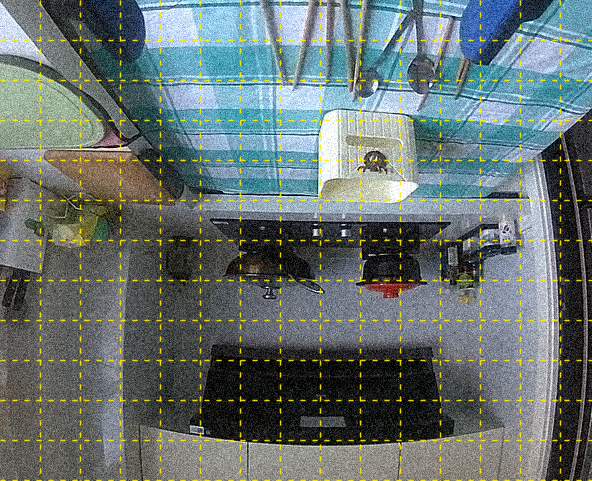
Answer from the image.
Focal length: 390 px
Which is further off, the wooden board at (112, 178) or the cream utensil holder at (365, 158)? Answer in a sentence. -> That's the wooden board.
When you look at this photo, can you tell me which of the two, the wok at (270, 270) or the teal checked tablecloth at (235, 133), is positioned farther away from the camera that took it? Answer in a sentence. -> My answer is the wok.
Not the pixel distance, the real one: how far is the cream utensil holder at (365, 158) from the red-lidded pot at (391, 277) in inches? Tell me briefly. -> About 29.5 inches apart.
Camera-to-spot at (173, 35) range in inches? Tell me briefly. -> Close to 17.1 inches.
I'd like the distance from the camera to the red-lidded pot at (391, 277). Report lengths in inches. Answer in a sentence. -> I'd estimate 50.2 inches.
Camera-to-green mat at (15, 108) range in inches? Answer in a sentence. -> The camera is 18.4 inches from the green mat at (15, 108).
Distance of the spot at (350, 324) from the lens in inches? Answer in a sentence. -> It's roughly 62.5 inches from the lens.
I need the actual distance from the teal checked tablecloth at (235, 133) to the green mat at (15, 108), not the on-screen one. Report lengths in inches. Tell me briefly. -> Best guess: 16.6 inches.
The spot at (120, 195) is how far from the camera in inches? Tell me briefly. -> About 35.5 inches.
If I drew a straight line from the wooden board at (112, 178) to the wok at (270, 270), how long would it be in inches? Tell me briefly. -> About 24.0 inches.
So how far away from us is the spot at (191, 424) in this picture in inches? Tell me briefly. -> 46.5 inches.
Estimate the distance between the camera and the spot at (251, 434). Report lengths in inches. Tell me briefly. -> 46.1 inches or so.
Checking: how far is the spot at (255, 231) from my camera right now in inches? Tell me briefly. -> 51.0 inches, roughly.
